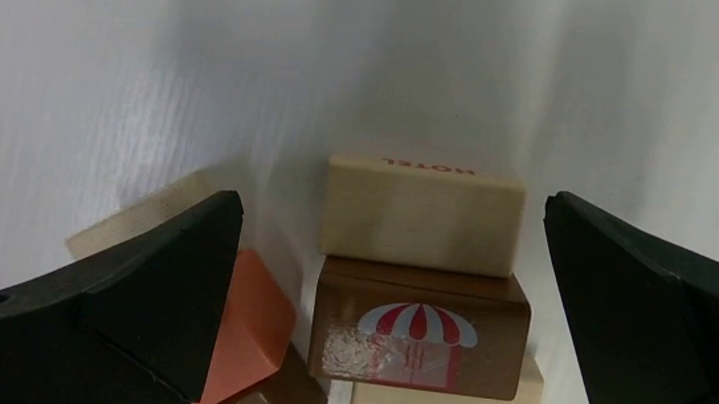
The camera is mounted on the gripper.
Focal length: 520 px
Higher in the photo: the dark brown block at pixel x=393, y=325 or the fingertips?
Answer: the fingertips
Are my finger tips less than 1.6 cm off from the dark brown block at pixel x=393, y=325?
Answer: nope
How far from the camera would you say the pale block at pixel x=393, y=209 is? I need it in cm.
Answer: about 15.4 cm
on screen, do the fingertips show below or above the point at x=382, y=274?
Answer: above
